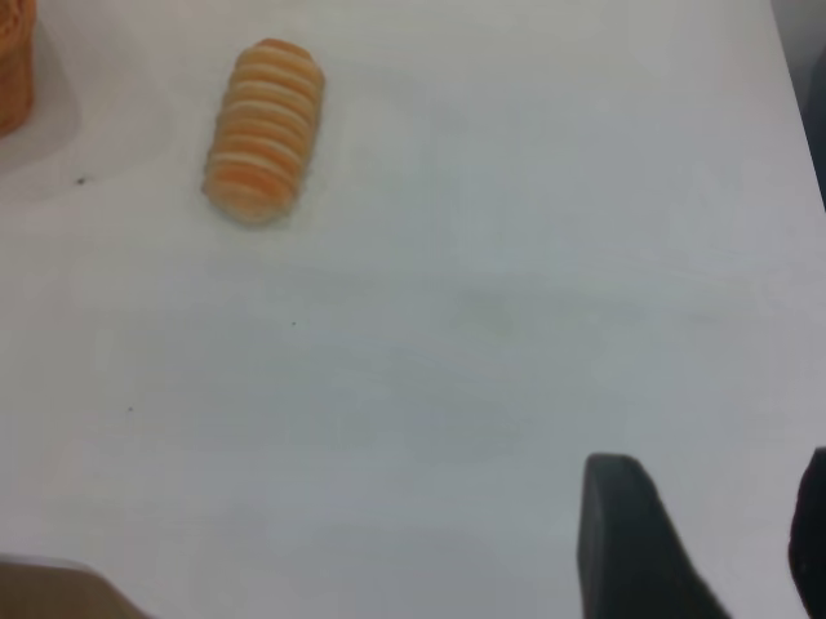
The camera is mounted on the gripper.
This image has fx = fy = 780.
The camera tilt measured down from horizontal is 59 degrees.
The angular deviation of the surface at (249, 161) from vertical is 81 degrees.
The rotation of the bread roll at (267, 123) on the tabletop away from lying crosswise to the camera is 85 degrees.
